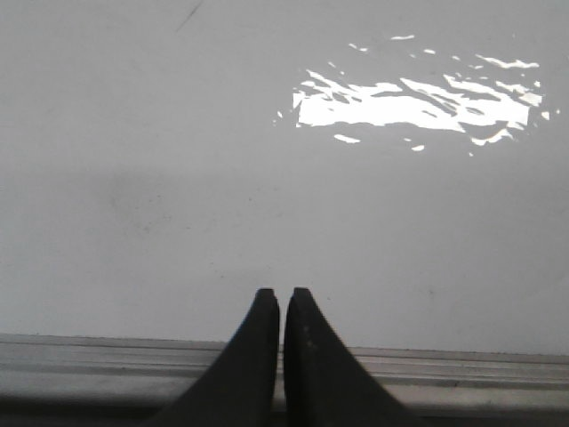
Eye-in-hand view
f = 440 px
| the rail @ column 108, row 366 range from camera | 14.6cm. |
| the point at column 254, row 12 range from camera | 17.4cm. |
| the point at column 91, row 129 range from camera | 16.3cm. |
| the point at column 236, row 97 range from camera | 16.7cm. |
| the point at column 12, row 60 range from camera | 16.6cm. |
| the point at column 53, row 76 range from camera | 16.6cm. |
